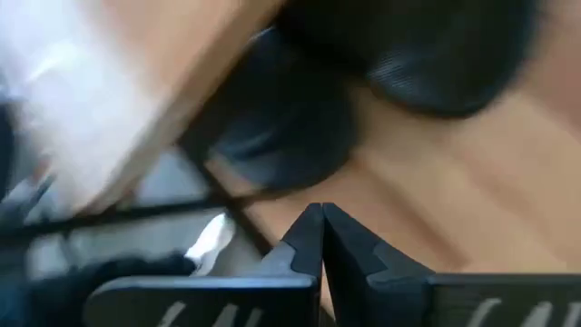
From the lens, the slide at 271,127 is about 20 cm away.
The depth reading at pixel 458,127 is 18 cm.
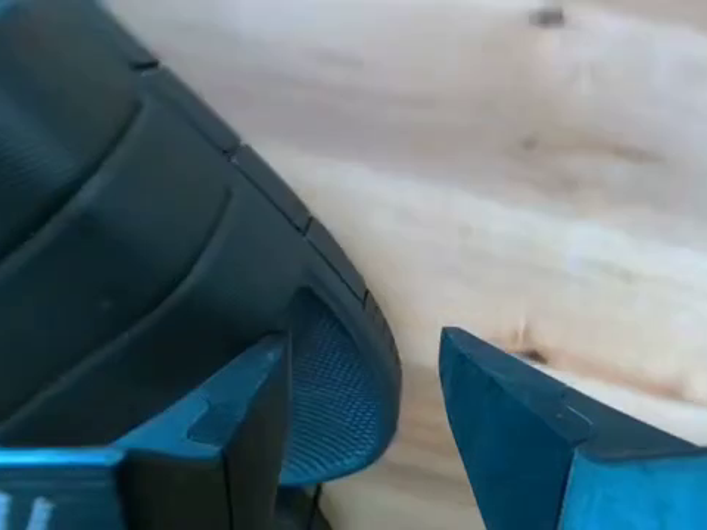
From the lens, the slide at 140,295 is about 11 cm away.
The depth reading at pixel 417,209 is 13 cm.
